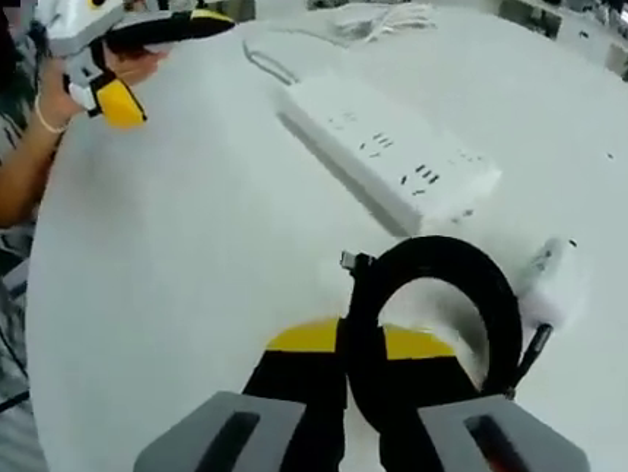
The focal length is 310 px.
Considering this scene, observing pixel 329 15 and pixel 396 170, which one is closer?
pixel 396 170

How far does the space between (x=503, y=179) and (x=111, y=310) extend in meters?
0.324

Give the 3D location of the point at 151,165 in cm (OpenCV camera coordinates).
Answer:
(-16.1, -6.1, 26.7)

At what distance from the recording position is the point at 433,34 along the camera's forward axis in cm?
49.4

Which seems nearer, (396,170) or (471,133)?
(396,170)

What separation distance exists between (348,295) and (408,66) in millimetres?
355

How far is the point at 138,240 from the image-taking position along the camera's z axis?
213 millimetres

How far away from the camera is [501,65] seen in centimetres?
39.7

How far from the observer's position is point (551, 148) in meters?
0.252

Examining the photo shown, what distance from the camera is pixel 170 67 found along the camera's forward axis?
0.435 meters

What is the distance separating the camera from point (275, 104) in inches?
12.54

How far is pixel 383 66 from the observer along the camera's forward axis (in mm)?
377

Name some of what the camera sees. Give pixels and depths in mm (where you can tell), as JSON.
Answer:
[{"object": "white coil", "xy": [373, 18], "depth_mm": 434}, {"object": "small white charger", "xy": [551, 282], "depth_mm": 123}, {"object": "strip", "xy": [387, 154], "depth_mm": 213}, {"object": "coiled black cable", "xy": [431, 314]}]

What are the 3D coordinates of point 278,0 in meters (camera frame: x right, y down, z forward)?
(-0.320, -1.606, 1.695)

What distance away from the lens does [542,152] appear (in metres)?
0.248

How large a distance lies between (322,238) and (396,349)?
120 mm

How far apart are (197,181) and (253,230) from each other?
0.078 metres
